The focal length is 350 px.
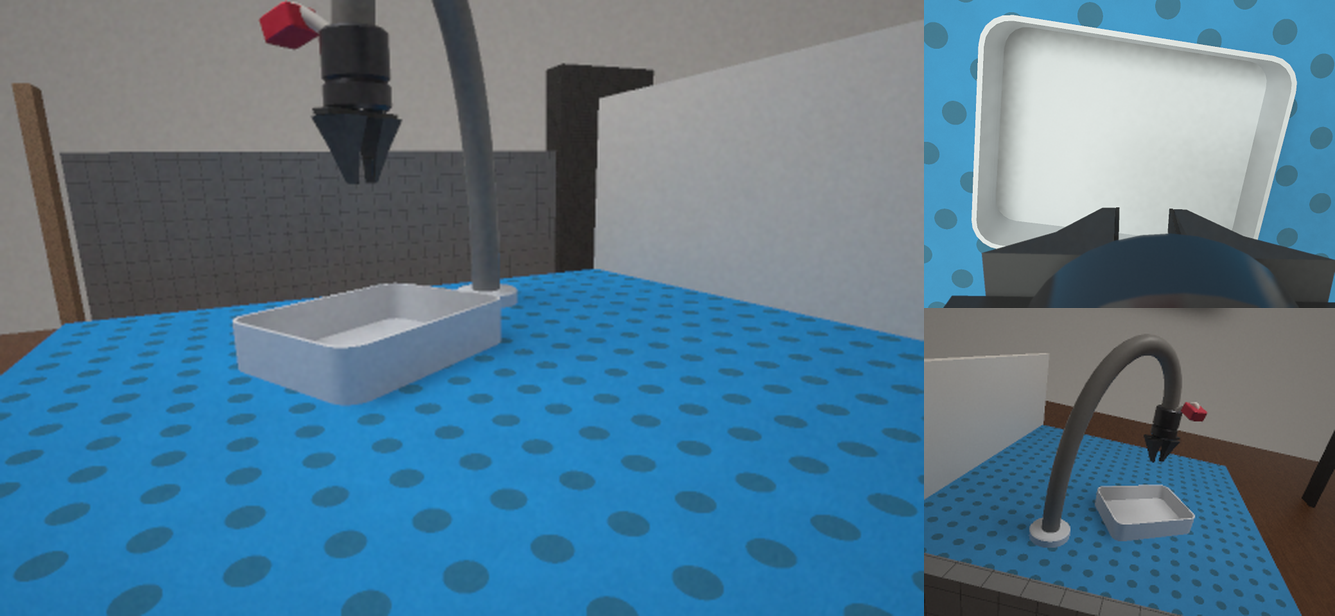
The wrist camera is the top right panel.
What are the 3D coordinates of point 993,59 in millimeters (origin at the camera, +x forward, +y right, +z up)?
(271, -104, 72)

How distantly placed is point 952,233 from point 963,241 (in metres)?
0.013

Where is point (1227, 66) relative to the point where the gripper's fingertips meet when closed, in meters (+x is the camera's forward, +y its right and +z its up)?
(0.153, 0.077, 0.102)

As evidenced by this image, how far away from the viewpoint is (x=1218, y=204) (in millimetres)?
332

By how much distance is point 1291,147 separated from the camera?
324 mm

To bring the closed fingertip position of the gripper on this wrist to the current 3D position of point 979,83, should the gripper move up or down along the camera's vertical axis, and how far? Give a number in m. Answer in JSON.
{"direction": "up", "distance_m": 0.078}

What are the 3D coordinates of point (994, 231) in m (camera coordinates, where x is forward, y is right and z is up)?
(0.301, -0.115, -0.065)

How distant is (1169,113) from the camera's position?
0.310 metres

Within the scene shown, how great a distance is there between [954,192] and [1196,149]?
22.5cm

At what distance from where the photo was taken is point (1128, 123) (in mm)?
310

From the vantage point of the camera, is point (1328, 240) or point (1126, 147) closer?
point (1126, 147)

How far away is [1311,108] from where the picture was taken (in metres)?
0.315

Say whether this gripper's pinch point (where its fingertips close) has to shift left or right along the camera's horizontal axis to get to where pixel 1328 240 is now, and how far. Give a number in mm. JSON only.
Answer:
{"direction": "right", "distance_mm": 190}

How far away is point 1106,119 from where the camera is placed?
1.014 feet

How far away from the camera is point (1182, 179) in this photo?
1.067ft

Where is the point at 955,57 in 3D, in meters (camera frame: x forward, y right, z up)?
(0.295, -0.145, 0.081)

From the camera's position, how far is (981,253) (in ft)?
1.119

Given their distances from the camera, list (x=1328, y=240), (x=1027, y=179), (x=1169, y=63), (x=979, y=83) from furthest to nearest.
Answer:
(x=1328, y=240) > (x=1027, y=179) > (x=1169, y=63) > (x=979, y=83)

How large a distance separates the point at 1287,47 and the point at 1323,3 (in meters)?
0.044

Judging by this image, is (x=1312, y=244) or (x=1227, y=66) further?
(x=1312, y=244)

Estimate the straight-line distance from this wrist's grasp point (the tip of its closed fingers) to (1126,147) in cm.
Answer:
17.1

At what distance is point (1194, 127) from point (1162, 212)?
0.085 metres

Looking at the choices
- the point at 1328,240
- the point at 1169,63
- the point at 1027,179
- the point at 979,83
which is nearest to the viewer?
the point at 979,83

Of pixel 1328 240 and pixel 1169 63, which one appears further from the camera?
pixel 1328 240

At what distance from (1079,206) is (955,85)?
0.492 feet

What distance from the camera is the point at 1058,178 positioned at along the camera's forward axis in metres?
0.321

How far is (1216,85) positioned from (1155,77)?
5.3 cm
